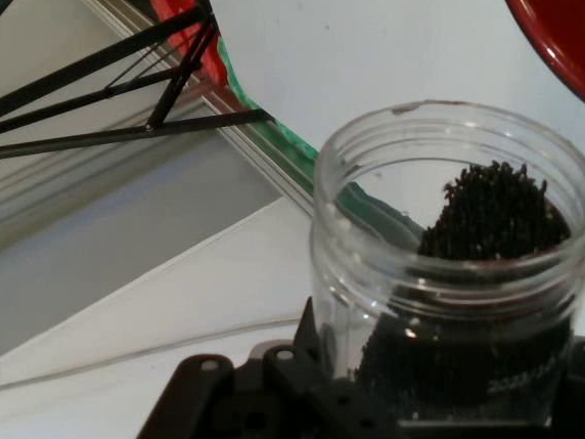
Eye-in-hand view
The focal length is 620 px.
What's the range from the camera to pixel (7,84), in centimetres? 144.8 centimetres.
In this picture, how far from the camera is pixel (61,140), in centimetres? 74.7 centimetres.
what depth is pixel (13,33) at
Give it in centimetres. 163.9 centimetres.
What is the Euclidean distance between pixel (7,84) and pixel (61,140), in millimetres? 828 millimetres.
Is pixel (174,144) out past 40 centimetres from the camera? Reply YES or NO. YES.
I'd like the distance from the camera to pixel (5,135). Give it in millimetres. 1050 millimetres.
